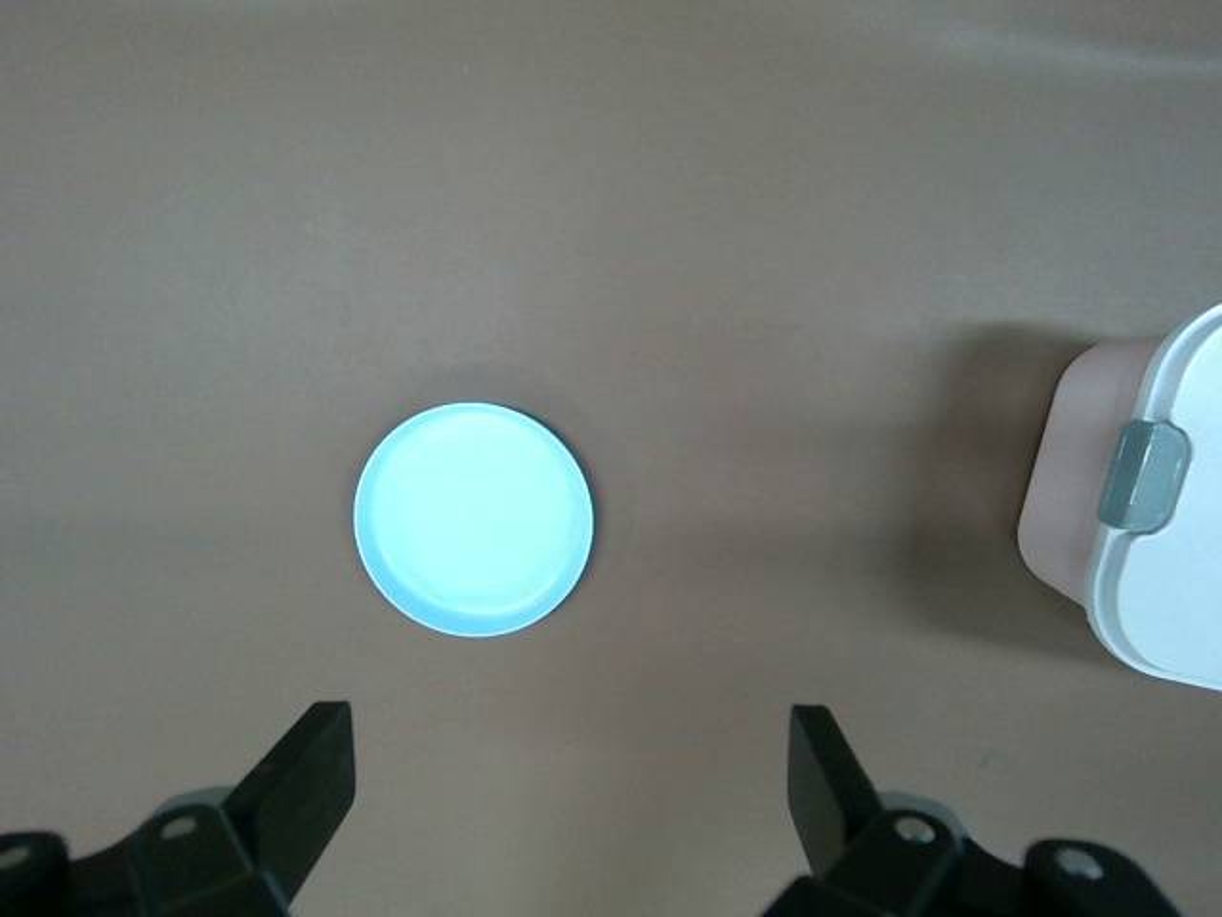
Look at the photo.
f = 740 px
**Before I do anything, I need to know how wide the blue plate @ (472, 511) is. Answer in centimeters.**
My estimate is 18.5 centimeters.

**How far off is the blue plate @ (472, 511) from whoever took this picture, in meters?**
Around 0.587 meters.

